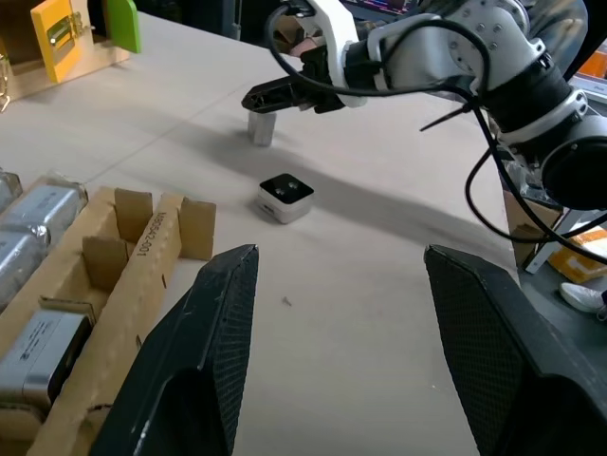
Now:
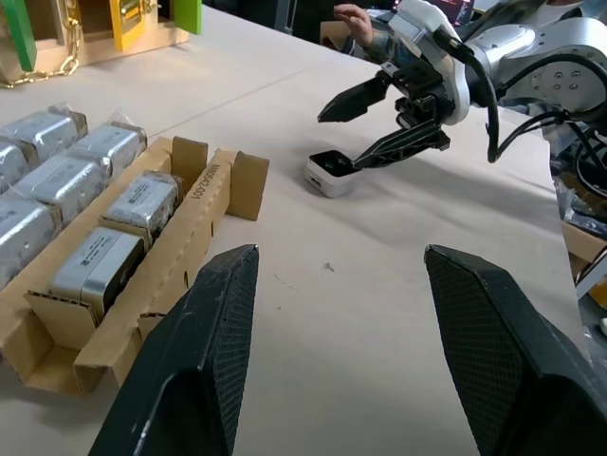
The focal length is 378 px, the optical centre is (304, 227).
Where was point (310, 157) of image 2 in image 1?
[261, 185]
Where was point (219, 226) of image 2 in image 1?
[173, 273]
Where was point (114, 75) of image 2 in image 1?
[50, 107]
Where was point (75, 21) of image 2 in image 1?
[1, 56]
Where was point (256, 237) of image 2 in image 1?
hidden
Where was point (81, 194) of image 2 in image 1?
[17, 270]
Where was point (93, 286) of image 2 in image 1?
[35, 381]
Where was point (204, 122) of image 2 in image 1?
[150, 153]
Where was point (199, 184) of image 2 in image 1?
[145, 238]
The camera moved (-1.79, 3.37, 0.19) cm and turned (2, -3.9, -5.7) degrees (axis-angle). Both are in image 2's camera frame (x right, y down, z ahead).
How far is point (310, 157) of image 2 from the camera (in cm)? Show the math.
Match in image 1: (261, 185)
Lens distortion: small
Without the rotation = (261, 185) rotated by (-2, 3.9, 5.7) degrees = (291, 196)
Parallax in y = 196 - 157 = 39 px
Pixels from centre = 196 - 227 = -31 px
Depth = (focal length * move down - pixels from centre * move ahead) / parallax = (378 * 3.37 - (-31) * 0.19) / 39 = (1273.86 - (-5.89)) / 39 = 1279.75 / 39 = 32.8 cm
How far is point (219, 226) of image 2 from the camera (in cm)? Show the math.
Match in image 1: (173, 273)
Lens distortion: small
Without the rotation = (173, 273) rotated by (-2, 3.9, 5.7) degrees = (196, 274)
Parallax in y = 274 - 226 = 48 px
Pixels from centre = 274 - 227 = 47 px
Depth = (focal length * move down - pixels from centre * move ahead) / parallax = (378 * 3.37 - 47 * 0.19) / 48 = (1273.86 - 8.93) / 48 = 1264.93 / 48 = 26.4 cm
